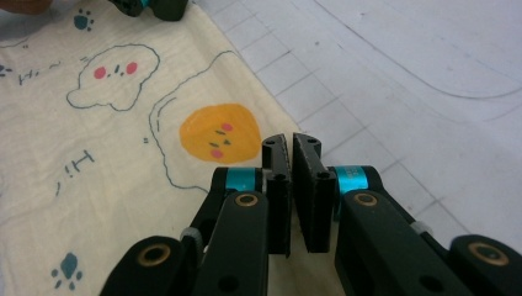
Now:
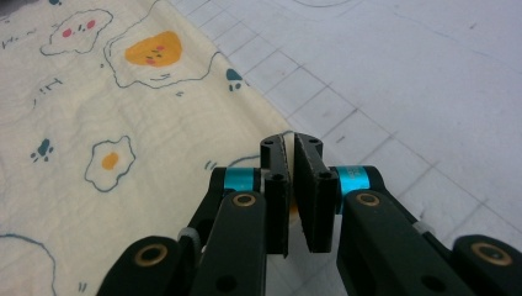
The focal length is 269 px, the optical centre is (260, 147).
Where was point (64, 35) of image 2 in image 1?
[96, 75]
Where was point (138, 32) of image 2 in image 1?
[195, 94]
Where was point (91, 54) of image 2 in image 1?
[132, 117]
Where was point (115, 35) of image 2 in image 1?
[163, 91]
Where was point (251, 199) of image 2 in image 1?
on the gripper
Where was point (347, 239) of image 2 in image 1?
on the gripper
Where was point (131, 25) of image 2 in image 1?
[184, 79]
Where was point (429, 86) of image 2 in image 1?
out of view
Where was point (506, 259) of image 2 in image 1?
on the gripper
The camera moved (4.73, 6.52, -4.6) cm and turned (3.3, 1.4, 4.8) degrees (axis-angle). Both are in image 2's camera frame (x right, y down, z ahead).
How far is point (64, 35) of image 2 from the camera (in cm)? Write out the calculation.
Match in image 1: (96, 75)
Lens distortion: small
With the camera's turn undone = (96, 75) rotated by (-3.3, -1.4, -4.8) degrees = (84, 105)
Parallax in y = 105 - 35 = 70 px
Pixels from centre = 105 - 147 = -42 px
Depth = (focal length * move down - pixels from centre * move ahead) / parallax = (269 * 6.52 - (-42) * (-4.6)) / 70 = (1753.88 - 193.2) / 70 = 1560.68 / 70 = 22.3 cm
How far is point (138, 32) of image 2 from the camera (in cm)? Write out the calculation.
Match in image 1: (195, 94)
Lens distortion: small
With the camera's turn undone = (195, 94) rotated by (-3.3, -1.4, -4.8) degrees = (185, 115)
Parallax in y = 115 - 32 = 83 px
Pixels from centre = 115 - 147 = -32 px
Depth = (focal length * move down - pixels from centre * move ahead) / parallax = (269 * 6.52 - (-32) * (-4.6)) / 83 = (1753.88 - 147.2) / 83 = 1606.68 / 83 = 19.4 cm
